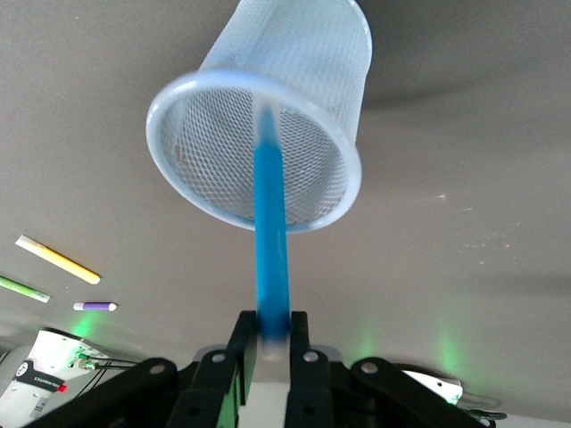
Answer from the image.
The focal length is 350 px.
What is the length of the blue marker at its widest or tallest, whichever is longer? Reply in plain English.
Around 3.8 inches long.
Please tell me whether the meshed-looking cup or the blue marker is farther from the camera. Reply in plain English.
It would be the meshed-looking cup.
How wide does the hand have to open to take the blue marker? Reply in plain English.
Roughly 0.4 inches.
